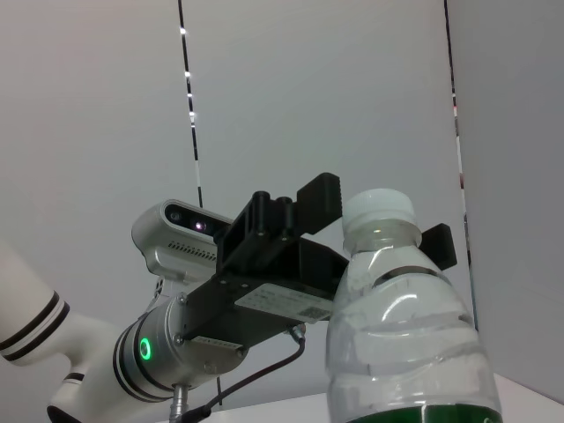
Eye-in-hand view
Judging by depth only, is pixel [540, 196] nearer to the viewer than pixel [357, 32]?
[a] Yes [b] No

a

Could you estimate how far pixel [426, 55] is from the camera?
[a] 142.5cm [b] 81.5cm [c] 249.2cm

b

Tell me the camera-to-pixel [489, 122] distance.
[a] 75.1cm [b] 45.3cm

a

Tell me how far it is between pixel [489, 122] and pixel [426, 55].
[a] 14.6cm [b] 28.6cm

a

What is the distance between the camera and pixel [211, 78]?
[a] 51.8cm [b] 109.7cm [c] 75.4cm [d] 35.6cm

c

